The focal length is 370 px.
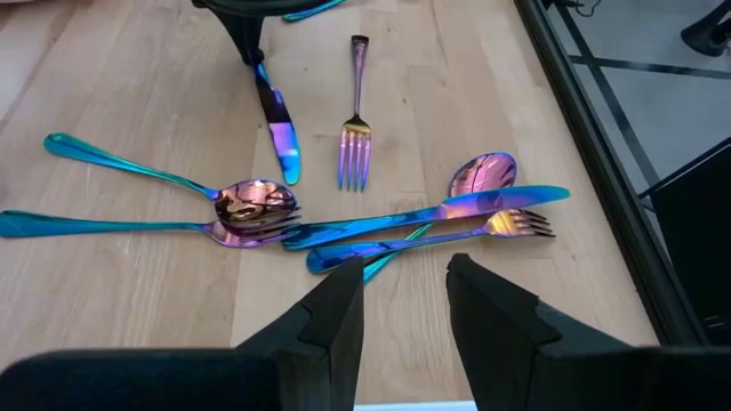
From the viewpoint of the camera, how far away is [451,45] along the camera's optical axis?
41.1 cm

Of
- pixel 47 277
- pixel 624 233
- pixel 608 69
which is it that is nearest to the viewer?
pixel 47 277

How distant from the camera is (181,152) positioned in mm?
290

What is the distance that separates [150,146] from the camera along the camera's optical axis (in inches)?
11.38

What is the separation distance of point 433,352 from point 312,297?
0.186 m

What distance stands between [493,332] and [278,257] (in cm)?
20.5

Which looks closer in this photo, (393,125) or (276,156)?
(276,156)

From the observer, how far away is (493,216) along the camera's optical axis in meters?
0.279

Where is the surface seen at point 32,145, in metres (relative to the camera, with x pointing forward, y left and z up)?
(0.275, 0.251, 0.046)

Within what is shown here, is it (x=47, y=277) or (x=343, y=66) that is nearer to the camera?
(x=47, y=277)

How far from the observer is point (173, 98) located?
317mm

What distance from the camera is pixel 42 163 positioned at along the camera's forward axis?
0.269m

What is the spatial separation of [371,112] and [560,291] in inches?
8.48

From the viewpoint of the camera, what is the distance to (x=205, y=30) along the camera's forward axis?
36.8cm

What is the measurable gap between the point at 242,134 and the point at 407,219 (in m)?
0.154

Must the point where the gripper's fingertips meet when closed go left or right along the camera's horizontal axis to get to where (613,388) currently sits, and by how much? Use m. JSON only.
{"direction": "right", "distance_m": 0.018}

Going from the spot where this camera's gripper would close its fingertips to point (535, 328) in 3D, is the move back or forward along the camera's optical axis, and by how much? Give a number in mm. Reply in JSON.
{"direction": "back", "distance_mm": 44}

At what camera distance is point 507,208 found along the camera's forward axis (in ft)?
0.925

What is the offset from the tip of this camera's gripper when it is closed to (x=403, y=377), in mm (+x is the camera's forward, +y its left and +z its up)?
(119, -12, -87)

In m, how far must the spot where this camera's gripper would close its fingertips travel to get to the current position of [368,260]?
0.155

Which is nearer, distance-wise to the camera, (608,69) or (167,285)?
(167,285)

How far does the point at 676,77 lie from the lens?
195.5cm

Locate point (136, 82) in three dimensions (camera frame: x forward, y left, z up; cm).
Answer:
(32.1, 20.2, 10.9)

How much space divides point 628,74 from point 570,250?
7.028 feet

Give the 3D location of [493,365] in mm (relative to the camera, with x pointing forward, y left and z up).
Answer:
(71, -25, -31)

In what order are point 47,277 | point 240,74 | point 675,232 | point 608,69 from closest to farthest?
point 47,277, point 240,74, point 675,232, point 608,69

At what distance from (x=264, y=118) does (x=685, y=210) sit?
1.469 metres
